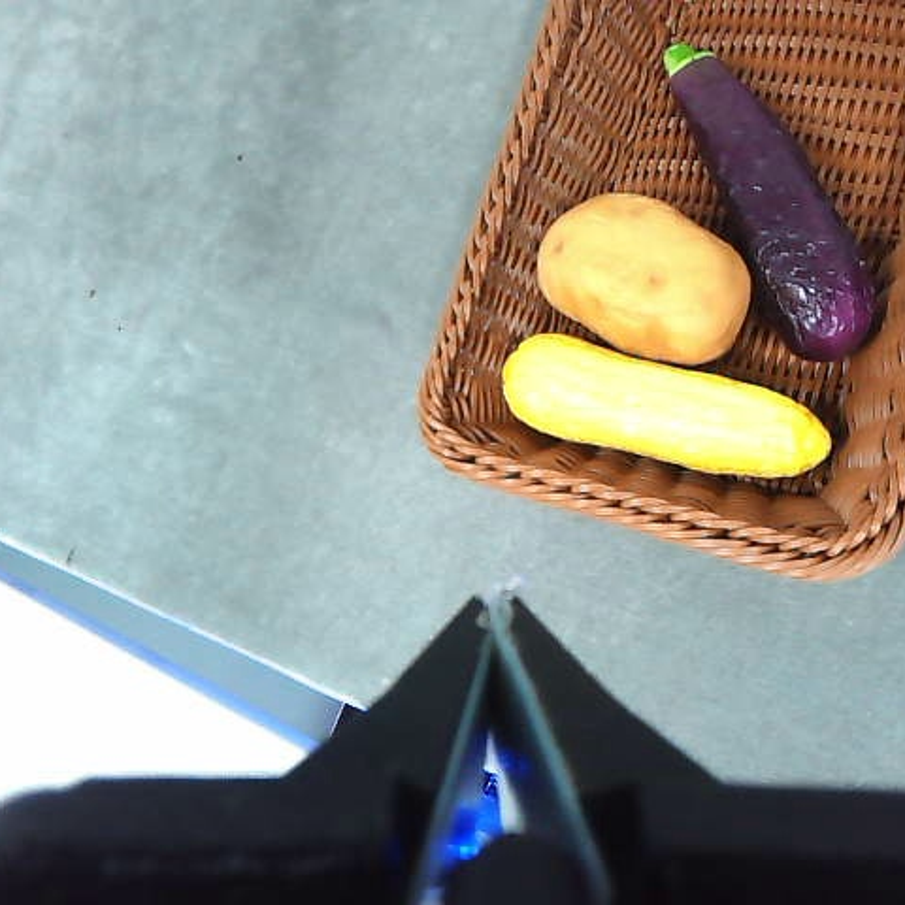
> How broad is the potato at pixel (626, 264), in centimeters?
5.4
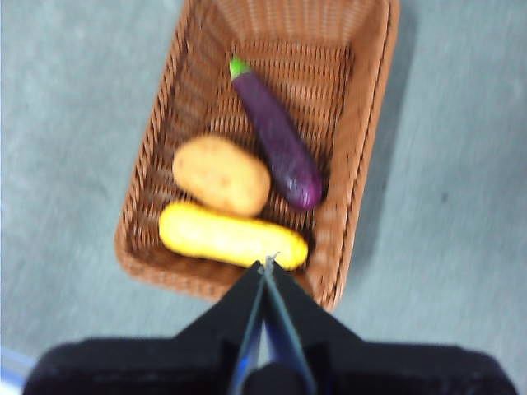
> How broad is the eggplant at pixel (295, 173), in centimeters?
3.3
